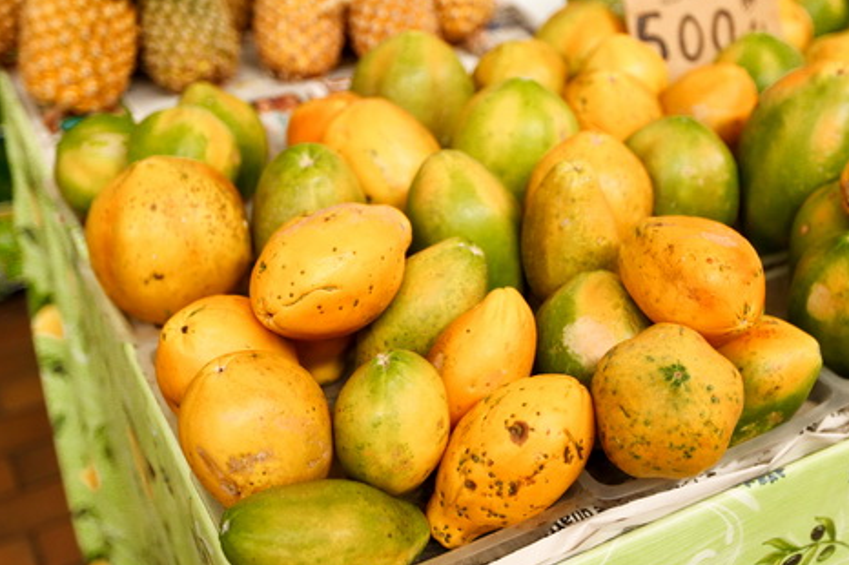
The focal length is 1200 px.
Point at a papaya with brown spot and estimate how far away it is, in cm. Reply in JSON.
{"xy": [511, 458], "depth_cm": 74.7}
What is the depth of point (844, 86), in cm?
93.8
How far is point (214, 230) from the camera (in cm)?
87.7
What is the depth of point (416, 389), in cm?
76.1
